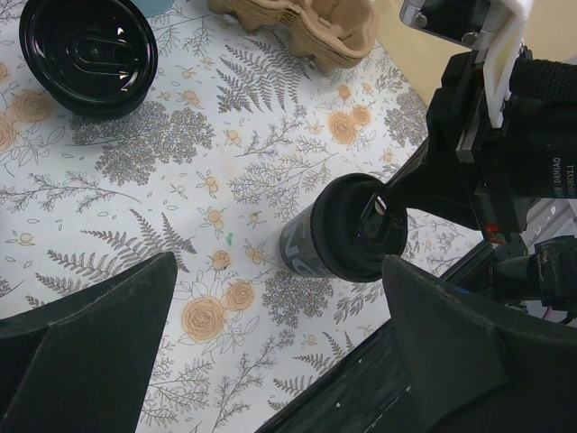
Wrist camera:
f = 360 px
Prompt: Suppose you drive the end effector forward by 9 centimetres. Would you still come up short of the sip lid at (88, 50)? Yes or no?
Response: yes

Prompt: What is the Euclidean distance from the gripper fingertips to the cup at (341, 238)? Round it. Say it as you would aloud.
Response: thirteen centimetres

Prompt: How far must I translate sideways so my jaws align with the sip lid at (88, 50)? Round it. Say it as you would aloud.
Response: left by fifteen centimetres

